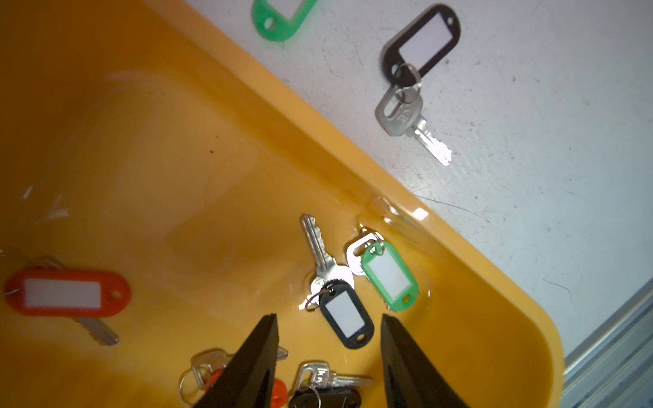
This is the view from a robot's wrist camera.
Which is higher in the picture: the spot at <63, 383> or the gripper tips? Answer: In the picture, the gripper tips appear higher than the spot at <63, 383>.
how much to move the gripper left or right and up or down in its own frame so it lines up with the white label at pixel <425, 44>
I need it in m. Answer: You'd move 0.051 metres right and 0.102 metres up.
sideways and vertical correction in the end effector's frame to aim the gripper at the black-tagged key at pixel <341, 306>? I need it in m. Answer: Go 0.008 metres right and 0.024 metres down.
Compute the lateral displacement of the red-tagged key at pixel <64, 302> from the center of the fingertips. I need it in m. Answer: 0.124 metres left or so.
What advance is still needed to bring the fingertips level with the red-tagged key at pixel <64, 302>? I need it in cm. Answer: About 1.4 centimetres, forward only.
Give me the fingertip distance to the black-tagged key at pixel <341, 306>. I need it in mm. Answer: It's 39 millimetres.
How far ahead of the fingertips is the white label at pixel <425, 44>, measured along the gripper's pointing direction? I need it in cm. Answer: It's 7.7 centimetres.
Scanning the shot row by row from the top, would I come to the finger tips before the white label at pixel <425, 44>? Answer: No.
